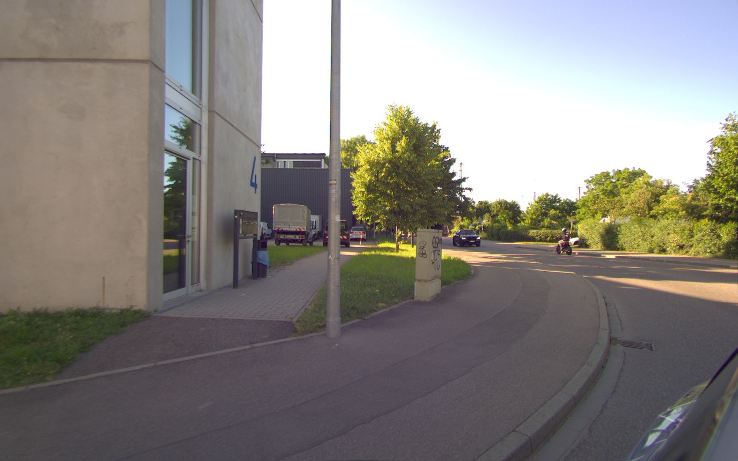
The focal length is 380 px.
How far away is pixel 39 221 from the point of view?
5356 mm

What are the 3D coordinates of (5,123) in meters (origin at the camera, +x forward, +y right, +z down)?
(5.36, -5.04, -1.39)

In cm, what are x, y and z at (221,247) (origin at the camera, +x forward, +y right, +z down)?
(806, -300, 43)

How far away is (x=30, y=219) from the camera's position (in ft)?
17.6

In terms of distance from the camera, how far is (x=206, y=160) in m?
7.60

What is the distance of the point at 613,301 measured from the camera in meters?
8.28

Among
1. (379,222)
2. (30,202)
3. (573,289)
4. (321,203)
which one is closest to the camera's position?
(30,202)

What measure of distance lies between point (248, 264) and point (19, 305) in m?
4.92

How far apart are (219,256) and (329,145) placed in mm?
4293

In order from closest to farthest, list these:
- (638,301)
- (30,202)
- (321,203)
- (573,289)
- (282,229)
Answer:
1. (30,202)
2. (638,301)
3. (573,289)
4. (282,229)
5. (321,203)

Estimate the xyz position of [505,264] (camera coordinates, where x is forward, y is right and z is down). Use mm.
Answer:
(15516, 5757, 1490)

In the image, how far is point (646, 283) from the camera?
35.7ft

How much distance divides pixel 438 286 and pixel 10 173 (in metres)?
7.27

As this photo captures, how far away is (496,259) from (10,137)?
16831 millimetres

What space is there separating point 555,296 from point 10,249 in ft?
31.6

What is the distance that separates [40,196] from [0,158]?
0.75m

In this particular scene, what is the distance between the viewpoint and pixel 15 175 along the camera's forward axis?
5.36 meters

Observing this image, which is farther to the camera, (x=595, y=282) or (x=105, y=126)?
(x=595, y=282)

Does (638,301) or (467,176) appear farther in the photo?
(467,176)

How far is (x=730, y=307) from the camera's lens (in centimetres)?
750

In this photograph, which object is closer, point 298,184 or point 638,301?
point 638,301

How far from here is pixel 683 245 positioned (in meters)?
22.9

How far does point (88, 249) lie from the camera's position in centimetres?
535
